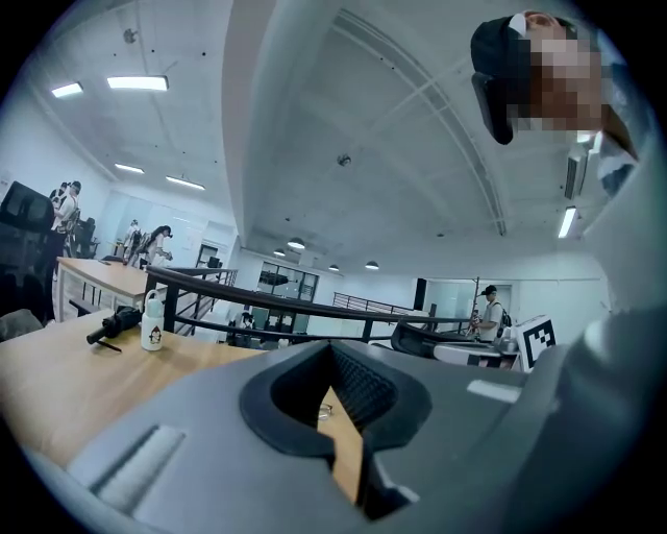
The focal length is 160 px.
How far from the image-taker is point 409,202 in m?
3.28

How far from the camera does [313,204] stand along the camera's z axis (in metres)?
4.20

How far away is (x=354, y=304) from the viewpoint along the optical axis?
606.3 cm

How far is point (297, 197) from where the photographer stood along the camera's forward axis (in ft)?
13.09

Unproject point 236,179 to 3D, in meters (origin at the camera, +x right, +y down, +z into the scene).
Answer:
(-1.147, -1.000, 1.656)

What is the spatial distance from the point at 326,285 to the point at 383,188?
14.952ft

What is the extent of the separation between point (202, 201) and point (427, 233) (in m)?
6.96

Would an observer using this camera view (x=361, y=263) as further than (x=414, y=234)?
Yes

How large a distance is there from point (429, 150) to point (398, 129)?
625 millimetres

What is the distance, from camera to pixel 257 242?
5.82 metres

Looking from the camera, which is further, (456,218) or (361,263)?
(361,263)

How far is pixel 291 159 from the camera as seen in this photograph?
2.79 m

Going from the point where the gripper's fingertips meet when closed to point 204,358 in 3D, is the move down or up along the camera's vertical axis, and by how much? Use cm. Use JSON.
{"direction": "down", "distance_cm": 32.2}

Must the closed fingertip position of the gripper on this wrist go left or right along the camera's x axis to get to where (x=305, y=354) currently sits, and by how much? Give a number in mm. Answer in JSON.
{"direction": "left", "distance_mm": 21}

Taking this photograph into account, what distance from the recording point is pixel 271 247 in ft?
19.73

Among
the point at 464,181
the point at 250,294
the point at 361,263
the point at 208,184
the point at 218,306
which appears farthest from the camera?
the point at 361,263

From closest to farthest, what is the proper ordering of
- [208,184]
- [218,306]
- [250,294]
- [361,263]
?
[250,294] < [218,306] < [208,184] < [361,263]

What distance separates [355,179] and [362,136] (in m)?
1.00

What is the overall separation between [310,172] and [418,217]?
285.9cm

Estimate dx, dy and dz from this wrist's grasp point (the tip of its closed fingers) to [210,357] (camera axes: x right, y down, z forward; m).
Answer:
(-0.477, 0.328, 0.365)

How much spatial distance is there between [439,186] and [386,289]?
391.3cm

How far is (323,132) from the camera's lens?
2161mm

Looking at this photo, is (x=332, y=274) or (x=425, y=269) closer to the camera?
(x=425, y=269)

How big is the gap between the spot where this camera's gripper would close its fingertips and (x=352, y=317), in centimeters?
111.1

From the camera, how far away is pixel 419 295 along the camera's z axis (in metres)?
4.81

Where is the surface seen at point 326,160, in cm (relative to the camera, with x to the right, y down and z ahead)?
(-4.4, -192.3, 270.5)

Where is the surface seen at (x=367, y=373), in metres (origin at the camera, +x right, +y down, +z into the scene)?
(0.019, 0.056, 0.066)
